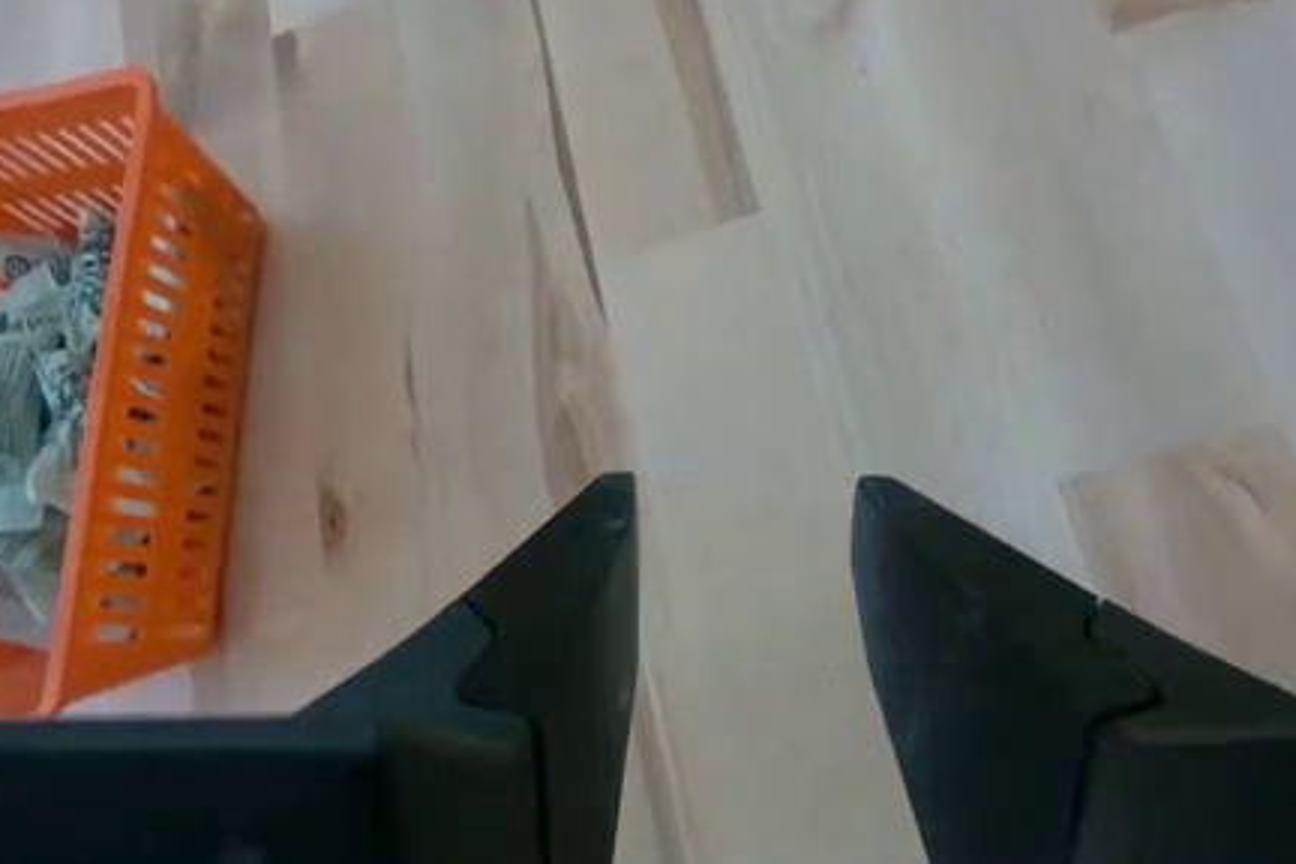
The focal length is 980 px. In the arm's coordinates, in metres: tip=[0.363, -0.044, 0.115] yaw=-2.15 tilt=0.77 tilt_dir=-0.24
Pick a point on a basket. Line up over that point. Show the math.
Basket: pixel (7, 160)
Spot straight below the gripper: (863, 613)
Error right in the picture ≈ -0.217 m
Error up in the picture ≈ 0.122 m
Picture right, in the arm's axes = (cos(yaw), sin(yaw)) = (cos(-2.15), sin(-2.15)) = (-0.547, -0.837)
Picture up, in the arm's axes = (-sin(yaw), cos(yaw)) = (0.837, -0.547)
Move = error right * picture right + error up * picture up = -0.217 * (-0.547, -0.837) + 0.122 * (0.837, -0.547) = (0.221, 0.115) m
New position = tip + move = (0.363, -0.044) + (0.221, 0.115) = (0.584, 0.071) m
Length of the move = sqrt(0.221^2 + 0.115^2) = 0.249 m
Lined up before moving (within 0.02 m)? 0.249 >= 0.02, so no
